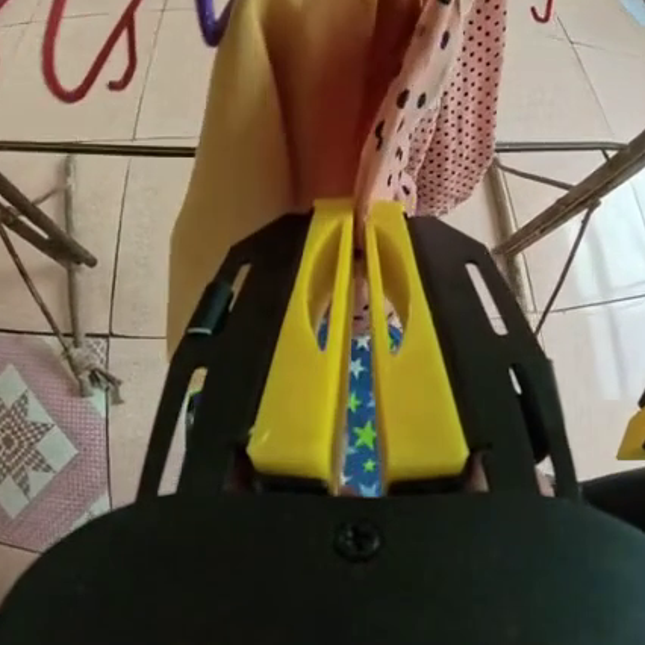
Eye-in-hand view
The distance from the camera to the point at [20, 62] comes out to 1.31m.
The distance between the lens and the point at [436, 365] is 0.08m.
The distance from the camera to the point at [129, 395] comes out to 1.22m.
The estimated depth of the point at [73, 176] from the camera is 1.26m.
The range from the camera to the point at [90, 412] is 1.21m.
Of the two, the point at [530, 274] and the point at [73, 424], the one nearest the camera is the point at [73, 424].
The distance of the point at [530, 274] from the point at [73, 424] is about 1.62m.
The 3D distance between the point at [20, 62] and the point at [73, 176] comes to 0.70m.
